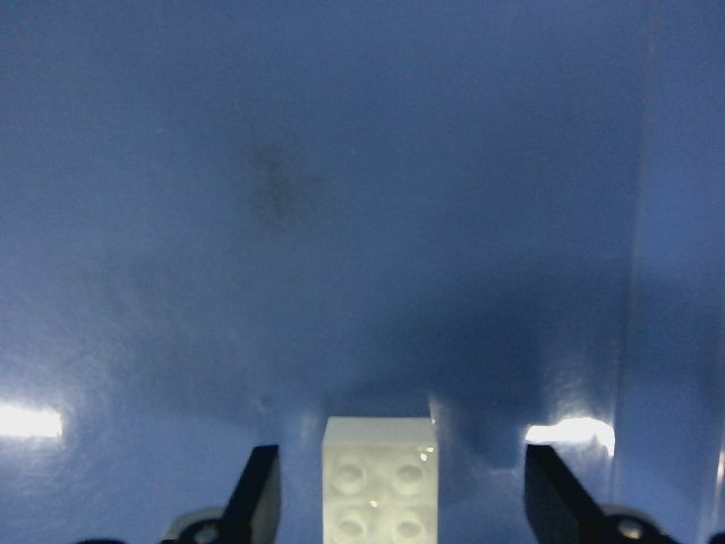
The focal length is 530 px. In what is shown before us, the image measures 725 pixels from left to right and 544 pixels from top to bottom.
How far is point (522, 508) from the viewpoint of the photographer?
190 millimetres

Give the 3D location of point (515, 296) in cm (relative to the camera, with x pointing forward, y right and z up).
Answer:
(18.1, 5.2, -0.8)

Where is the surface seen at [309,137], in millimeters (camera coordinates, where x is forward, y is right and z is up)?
(180, -19, 47)

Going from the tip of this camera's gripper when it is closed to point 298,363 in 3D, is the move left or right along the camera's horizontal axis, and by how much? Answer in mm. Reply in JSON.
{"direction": "left", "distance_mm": 36}

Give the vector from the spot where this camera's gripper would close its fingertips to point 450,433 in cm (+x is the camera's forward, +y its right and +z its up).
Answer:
(2.8, 1.8, 0.0)

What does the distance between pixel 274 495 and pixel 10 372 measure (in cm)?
11.8

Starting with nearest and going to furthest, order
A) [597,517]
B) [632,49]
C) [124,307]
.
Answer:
1. [597,517]
2. [632,49]
3. [124,307]

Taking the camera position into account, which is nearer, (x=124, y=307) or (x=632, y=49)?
(x=632, y=49)

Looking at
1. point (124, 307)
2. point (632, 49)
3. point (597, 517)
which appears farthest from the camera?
point (124, 307)

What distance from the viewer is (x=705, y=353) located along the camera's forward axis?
0.173m

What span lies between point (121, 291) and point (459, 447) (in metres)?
0.134

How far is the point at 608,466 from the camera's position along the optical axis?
0.184m

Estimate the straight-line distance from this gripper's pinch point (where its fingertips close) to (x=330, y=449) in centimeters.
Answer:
2.6

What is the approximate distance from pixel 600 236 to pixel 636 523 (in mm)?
95

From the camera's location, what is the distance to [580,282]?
0.589 feet

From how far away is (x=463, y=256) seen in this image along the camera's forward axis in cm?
18.1

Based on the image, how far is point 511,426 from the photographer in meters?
0.187

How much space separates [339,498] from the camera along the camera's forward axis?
172mm

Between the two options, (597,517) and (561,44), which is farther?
(561,44)

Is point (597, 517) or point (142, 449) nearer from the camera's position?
point (597, 517)

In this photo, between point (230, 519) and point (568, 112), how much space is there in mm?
156

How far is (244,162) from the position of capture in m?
0.182

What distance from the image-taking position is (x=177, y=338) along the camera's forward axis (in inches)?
7.49

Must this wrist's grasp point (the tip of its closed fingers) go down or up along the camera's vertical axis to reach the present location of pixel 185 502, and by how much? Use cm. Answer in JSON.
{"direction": "down", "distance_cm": 2.8}

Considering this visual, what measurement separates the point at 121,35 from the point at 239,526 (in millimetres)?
161

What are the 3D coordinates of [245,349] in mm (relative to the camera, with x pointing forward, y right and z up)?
(189, -43, -27)
